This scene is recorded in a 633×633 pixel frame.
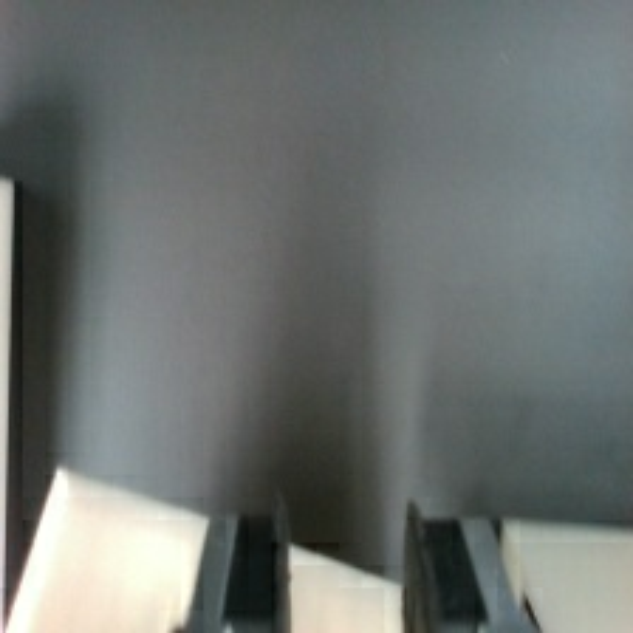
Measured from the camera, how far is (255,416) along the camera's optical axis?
0.549 ft

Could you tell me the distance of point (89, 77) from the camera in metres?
0.148

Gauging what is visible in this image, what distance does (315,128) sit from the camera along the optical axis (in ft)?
0.497

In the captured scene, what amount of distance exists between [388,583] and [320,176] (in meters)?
0.093

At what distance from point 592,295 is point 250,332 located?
0.124m

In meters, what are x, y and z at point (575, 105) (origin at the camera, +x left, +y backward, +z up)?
(-0.086, -0.152, 0.039)

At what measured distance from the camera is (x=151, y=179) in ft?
0.503

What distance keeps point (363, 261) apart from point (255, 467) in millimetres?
60

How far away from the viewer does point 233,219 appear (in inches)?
6.14

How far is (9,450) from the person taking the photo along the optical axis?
0.167m

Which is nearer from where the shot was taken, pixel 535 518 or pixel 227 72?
pixel 227 72

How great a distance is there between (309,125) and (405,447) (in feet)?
0.251

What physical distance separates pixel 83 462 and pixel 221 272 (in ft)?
0.221

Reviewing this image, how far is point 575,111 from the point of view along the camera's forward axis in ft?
0.499

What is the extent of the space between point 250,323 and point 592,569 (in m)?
0.138

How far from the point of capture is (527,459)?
171 millimetres

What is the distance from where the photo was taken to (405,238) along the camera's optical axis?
15.8cm

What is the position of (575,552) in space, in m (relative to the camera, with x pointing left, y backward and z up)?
(-0.098, -0.173, -0.053)

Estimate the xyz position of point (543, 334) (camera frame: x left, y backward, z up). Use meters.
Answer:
(-0.082, -0.164, -0.005)
